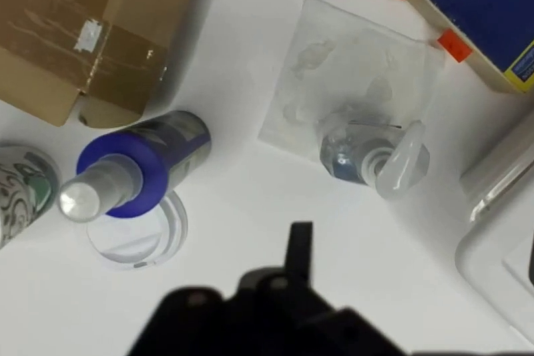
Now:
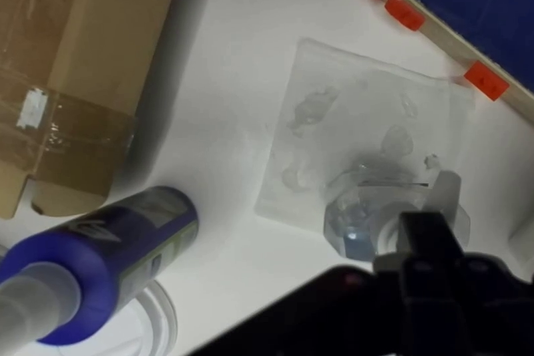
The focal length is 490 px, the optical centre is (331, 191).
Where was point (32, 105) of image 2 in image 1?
[88, 32]
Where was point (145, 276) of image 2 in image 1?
[180, 176]
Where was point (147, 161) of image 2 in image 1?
[171, 89]
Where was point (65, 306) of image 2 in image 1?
[135, 185]
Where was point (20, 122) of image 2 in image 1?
[77, 46]
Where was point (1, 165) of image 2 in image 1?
[58, 80]
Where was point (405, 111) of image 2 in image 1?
[387, 66]
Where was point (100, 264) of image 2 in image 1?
[156, 160]
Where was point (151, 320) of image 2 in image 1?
[168, 221]
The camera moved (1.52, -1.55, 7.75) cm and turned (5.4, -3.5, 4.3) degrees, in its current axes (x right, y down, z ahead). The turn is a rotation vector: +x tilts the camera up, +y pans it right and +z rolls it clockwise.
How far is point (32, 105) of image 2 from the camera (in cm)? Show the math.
Same point in image 1: (88, 32)
Lens distortion: small
With the camera's turn undone = (88, 32) rotated by (-5.4, 3.5, -4.3) degrees = (121, 102)
Disparity in x = 121 - 32 = 89 px
Pixels from centre = 121 - 331 = -210 px
Depth = (focal length · move right - pixels from centre · move ahead) / disparity = (490 · 1.52 - (-210) · 7.75) / 89 = (744.8 - (-1627.5)) / 89 = 2372.3 / 89 = 26.7 cm
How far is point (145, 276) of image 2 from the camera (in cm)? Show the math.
Same point in image 1: (180, 176)
Lens distortion: small
With the camera's turn undone = (180, 176) rotated by (-5.4, 3.5, -4.3) degrees = (213, 232)
Disparity in x = 213 - 145 = 68 px
Pixels from centre = 213 - 331 = -118 px
Depth = (focal length · move right - pixels from centre · move ahead) / disparity = (490 · 1.52 - (-118) · 7.75) / 68 = (744.8 - (-914.5)) / 68 = 1659.3 / 68 = 24.4 cm
